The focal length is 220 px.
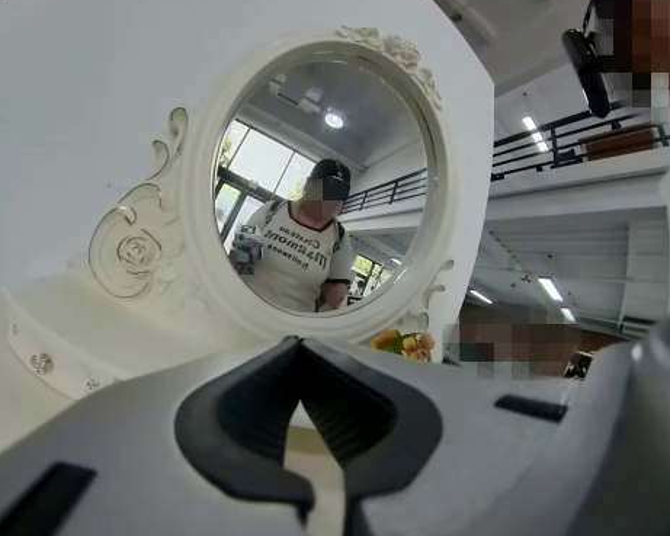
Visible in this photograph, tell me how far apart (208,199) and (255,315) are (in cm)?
18.6

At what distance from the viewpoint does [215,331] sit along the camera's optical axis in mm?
295

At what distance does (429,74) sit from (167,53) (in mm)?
549

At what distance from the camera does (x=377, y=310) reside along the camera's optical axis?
0.42 meters

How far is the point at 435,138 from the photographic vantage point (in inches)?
17.23

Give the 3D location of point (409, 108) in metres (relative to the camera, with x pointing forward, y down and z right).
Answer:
(0.424, -0.367, 0.189)

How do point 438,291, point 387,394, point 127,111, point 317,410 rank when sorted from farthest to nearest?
1. point 438,291
2. point 127,111
3. point 317,410
4. point 387,394

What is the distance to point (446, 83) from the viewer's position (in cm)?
46.0

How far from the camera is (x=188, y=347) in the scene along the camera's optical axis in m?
0.28

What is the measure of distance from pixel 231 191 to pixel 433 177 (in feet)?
1.43

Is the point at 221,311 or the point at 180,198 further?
the point at 221,311

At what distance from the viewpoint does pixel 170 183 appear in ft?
0.78

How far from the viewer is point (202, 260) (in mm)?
268

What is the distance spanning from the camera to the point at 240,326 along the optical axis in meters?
0.30

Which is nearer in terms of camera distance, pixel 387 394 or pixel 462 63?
pixel 387 394

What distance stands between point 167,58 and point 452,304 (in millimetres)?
819

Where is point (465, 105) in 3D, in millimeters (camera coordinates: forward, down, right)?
(510, -469, 419)

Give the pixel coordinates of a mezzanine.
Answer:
(577, 144)
